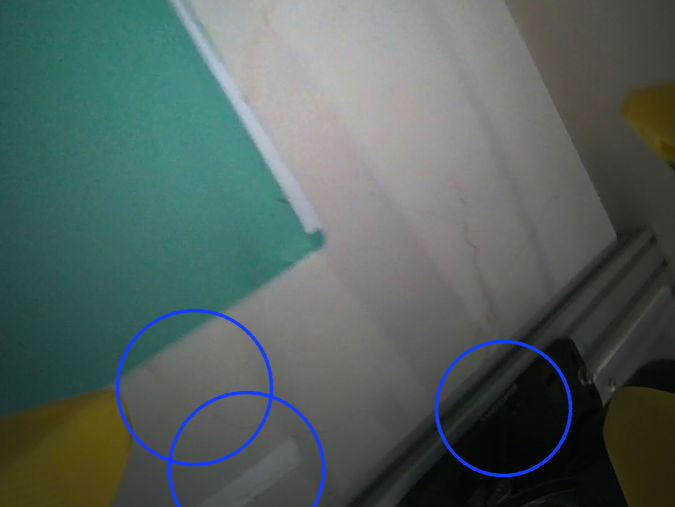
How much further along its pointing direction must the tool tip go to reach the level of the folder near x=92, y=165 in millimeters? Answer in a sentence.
That'd be 160 millimetres.

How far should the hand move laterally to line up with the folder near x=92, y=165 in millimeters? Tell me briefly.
137 millimetres left to line up with the folder near x=92, y=165.

